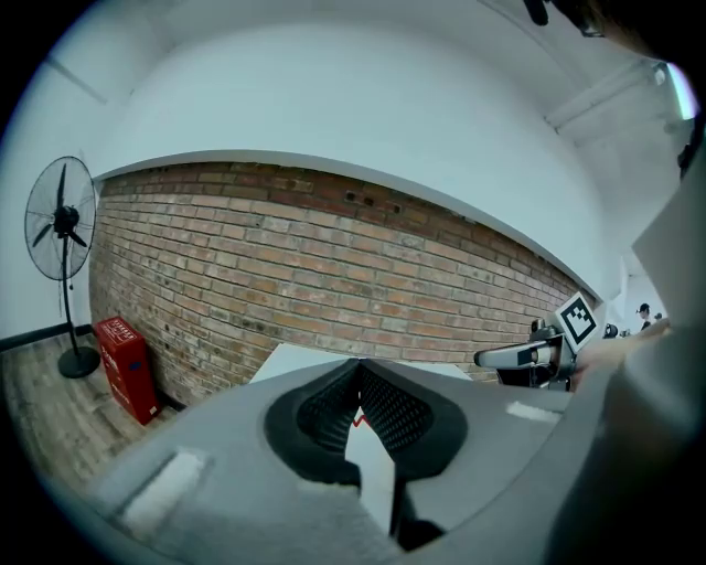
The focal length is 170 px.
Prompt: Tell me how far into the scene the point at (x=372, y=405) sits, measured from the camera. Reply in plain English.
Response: Roughly 0.084 m from the viewpoint.

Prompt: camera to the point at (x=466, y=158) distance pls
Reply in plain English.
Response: It's about 0.504 m away.

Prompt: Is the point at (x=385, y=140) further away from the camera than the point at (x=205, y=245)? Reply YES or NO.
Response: NO

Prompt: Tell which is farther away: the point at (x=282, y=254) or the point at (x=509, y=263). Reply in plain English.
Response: That would be the point at (x=509, y=263).

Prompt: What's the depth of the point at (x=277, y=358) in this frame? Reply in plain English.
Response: The depth is 0.510 m.

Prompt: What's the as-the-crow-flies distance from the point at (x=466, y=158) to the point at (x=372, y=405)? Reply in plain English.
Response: 0.831 m

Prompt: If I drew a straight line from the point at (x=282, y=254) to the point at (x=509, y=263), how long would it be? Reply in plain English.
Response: The distance is about 1.115 m.

